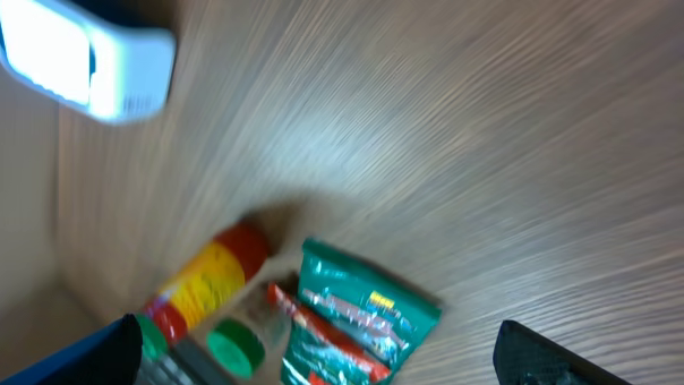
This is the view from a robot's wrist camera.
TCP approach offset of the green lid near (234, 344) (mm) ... 209
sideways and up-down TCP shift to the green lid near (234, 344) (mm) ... 87 to the left, 217 down
